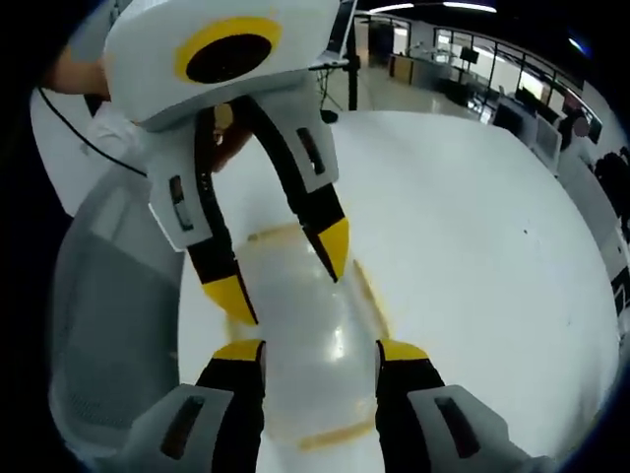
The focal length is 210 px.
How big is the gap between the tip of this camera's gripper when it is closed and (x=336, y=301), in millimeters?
97

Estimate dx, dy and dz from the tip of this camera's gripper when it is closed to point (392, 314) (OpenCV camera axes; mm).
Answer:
(69, 23, 82)

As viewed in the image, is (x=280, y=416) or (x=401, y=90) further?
(x=401, y=90)

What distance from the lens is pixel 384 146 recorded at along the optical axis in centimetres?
39.9

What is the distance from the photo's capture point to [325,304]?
0.731ft

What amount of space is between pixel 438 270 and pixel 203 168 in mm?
266

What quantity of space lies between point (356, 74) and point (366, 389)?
91.4 centimetres

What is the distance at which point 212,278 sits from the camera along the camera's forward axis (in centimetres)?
10.2

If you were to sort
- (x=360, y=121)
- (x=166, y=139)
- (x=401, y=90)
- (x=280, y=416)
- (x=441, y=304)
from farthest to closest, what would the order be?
1. (x=401, y=90)
2. (x=360, y=121)
3. (x=441, y=304)
4. (x=280, y=416)
5. (x=166, y=139)

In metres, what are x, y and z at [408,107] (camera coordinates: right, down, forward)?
(1.355, -2.048, 2.463)

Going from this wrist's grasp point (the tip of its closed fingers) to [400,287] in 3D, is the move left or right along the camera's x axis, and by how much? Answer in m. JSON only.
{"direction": "right", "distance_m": 0.084}

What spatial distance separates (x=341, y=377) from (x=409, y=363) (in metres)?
0.130

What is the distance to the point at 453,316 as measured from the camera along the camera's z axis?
198mm

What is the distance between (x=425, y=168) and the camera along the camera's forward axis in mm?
350

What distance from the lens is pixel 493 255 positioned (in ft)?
0.773

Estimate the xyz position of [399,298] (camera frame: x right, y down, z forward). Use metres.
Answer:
(0.092, 0.063, 0.219)

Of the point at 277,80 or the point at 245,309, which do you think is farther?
the point at 245,309

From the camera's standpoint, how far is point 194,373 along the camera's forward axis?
177 mm

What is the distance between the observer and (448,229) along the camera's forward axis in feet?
0.881

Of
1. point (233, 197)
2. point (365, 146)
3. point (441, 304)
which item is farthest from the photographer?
point (365, 146)

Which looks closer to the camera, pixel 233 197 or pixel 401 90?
pixel 233 197

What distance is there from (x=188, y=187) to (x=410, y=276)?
0.785 feet

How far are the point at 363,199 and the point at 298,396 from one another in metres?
0.276

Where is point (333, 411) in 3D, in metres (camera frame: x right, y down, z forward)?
(0.014, 0.166, 0.156)

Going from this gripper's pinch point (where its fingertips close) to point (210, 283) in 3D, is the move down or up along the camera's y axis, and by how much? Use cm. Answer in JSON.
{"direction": "up", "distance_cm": 3.3}

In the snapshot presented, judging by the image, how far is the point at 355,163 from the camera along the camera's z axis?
0.363m
